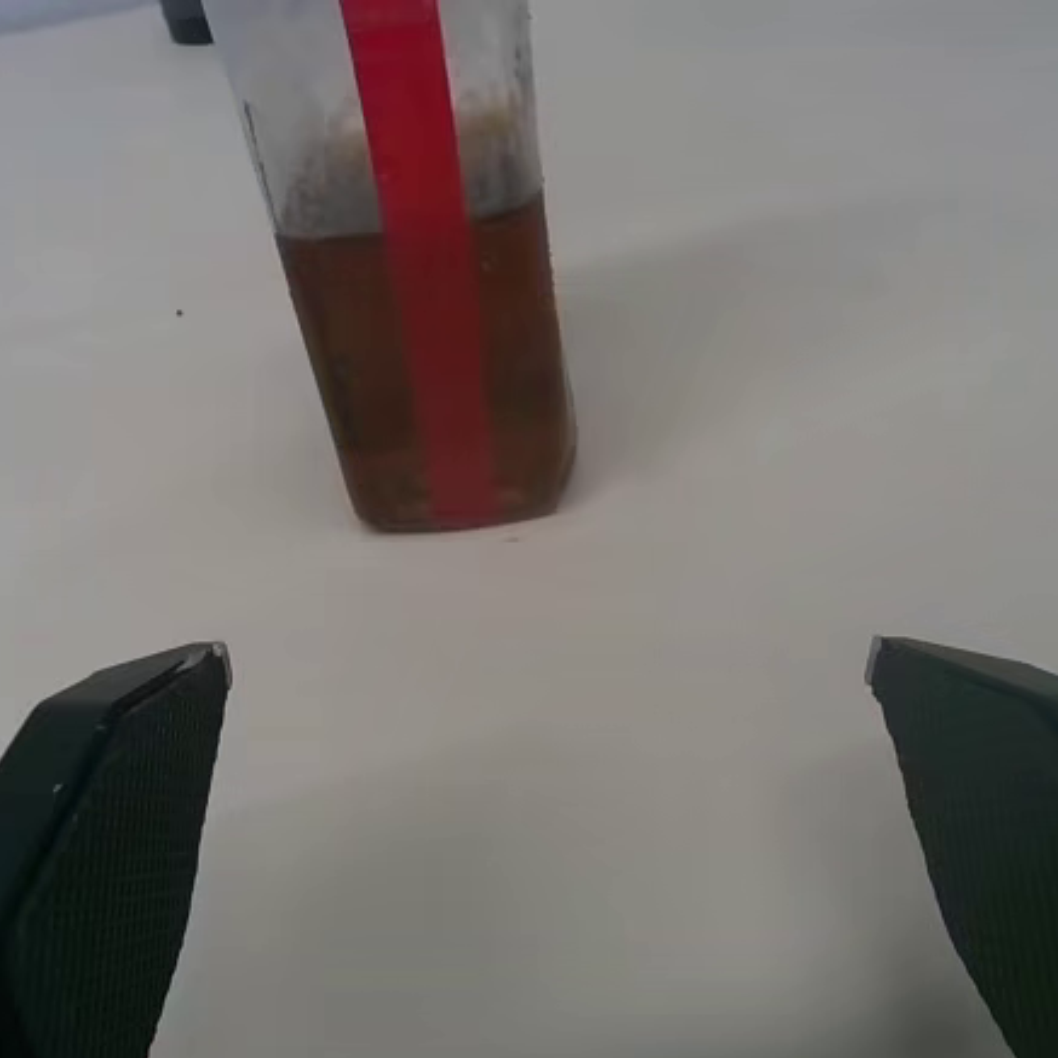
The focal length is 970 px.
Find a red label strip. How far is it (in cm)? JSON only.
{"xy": [422, 163], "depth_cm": 14.4}
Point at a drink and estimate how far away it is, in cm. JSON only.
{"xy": [342, 284], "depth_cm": 15.6}
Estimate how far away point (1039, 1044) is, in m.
0.074
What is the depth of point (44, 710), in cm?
7.6
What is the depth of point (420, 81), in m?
0.136
